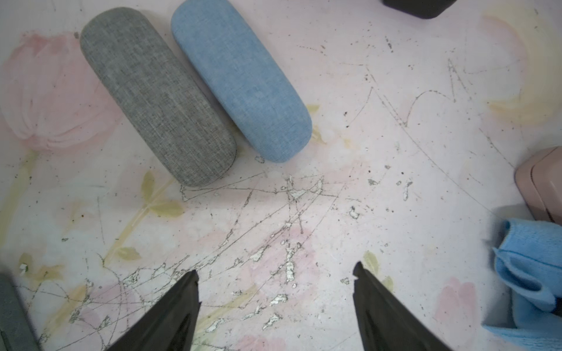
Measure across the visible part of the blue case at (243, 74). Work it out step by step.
True size: about 5.9 cm
Edge pixels: (214, 96), (270, 55)
Size in pixels = sqrt((270 - 214)^2 + (96 - 55)^2) = 69 px
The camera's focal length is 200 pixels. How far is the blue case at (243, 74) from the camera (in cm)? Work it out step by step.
Depth = focal length * true size / size in pixels = 200 * 5.9 / 69 = 17.1 cm
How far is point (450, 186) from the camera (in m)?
0.224
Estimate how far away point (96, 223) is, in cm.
17.8
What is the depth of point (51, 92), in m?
0.182
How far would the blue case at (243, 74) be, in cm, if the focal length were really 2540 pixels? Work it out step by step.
Depth = focal length * true size / size in pixels = 2540 * 5.9 / 69 = 217.2 cm
